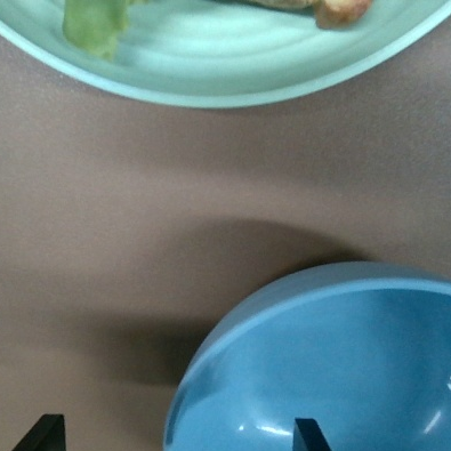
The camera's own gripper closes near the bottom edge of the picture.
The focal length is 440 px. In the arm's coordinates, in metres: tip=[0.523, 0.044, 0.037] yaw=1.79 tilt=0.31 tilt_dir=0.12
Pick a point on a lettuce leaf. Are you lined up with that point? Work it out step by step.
Lettuce leaf: pixel (95, 23)
Going straight down, the gripper lands at: (179, 446)
Error right in the image ≈ -0.018 m
Error up in the image ≈ 0.139 m
Image right, in the arm's axes = (cos(yaw), sin(yaw)) = (cos(1.79), sin(1.79)) = (-0.217, 0.976)
Image up, in the arm's axes = (-sin(yaw), cos(yaw)) = (-0.976, -0.217)
Move = error right × image right + error up × image up = -0.018 × (-0.217, 0.976) + 0.139 × (-0.976, -0.217) = (-0.132, -0.048) m
Target = tip + move = (0.523, 0.044) + (-0.132, -0.048) = (0.391, -0.004) m
Distance to move = √((-0.132)² + (-0.048)²) = 0.140 m
Lined up (within 0.02 m)? 0.140 ≥ 0.02, so no
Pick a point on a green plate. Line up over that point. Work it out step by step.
Green plate: pixel (209, 54)
Going straight down, the gripper lands at: (179, 446)
Error right in the image ≈ 0.013 m
Error up in the image ≈ 0.132 m
Image right, in the arm's axes = (cos(yaw), sin(yaw)) = (cos(1.79), sin(1.79)) = (-0.217, 0.976)
Image up, in the arm's axes = (-sin(yaw), cos(yaw)) = (-0.976, -0.217)
Move = error right × image right + error up × image up = 0.013 × (-0.217, 0.976) + 0.132 × (-0.976, -0.217) = (-0.132, -0.016) m
Target = tip + move = (0.523, 0.044) + (-0.132, -0.016) = (0.391, 0.028) m
Distance to move = √((-0.132)² + (-0.016)²) = 0.133 m
Lined up already (within 0.02 m)? 0.133 ≥ 0.02, so no
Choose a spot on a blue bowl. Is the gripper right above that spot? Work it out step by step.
Blue bowl: pixel (435, 391)
Going straight down, the gripper lands at: (179, 446)
Error right in the image ≈ 0.108 m
Error up in the image ≈ -0.001 m
Image right, in the arm's axes = (cos(yaw), sin(yaw)) = (cos(1.79), sin(1.79)) = (-0.217, 0.976)
Image up, in the arm's axes = (-sin(yaw), cos(yaw)) = (-0.976, -0.217)
Move = error right × image right + error up × image up = 0.108 × (-0.217, 0.976) + (-0.001) × (-0.976, -0.217) = (-0.022, 0.106) m
Target = tip + move = (0.523, 0.044) + (-0.022, 0.106) = (0.501, 0.150) m
Distance to move = √((-0.022)² + 0.106²) = 0.108 m
Lined up (within 0.02 m)? 0.108 ≥ 0.02, so no
